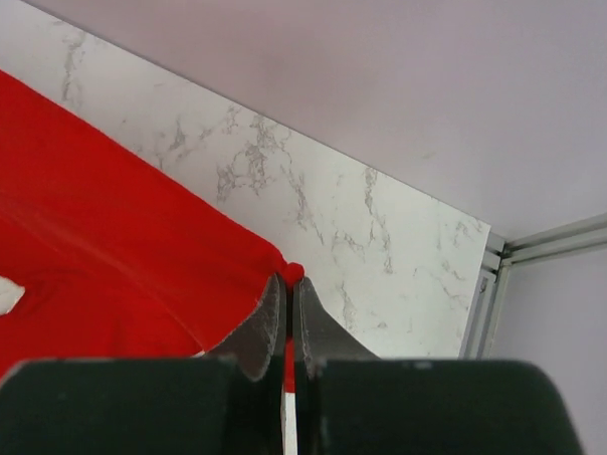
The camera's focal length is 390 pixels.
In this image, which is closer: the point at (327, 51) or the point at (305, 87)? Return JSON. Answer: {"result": "point at (327, 51)"}
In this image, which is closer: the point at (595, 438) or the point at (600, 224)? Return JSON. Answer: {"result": "point at (595, 438)"}
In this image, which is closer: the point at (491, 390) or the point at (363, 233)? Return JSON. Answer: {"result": "point at (491, 390)"}
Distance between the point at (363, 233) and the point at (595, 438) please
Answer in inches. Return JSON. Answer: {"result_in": 12.6}
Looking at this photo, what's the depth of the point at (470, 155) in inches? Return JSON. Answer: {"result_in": 17.9}
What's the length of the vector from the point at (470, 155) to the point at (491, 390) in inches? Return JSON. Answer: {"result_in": 18.4}
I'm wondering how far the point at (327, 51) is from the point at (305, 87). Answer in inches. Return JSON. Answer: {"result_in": 2.7}
